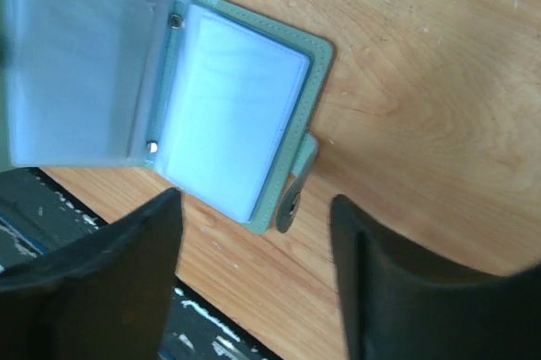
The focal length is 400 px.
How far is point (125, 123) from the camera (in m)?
0.198
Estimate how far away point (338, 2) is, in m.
0.159
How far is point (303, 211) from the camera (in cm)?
19.8
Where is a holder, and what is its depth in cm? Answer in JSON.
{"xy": [152, 84], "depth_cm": 19.5}
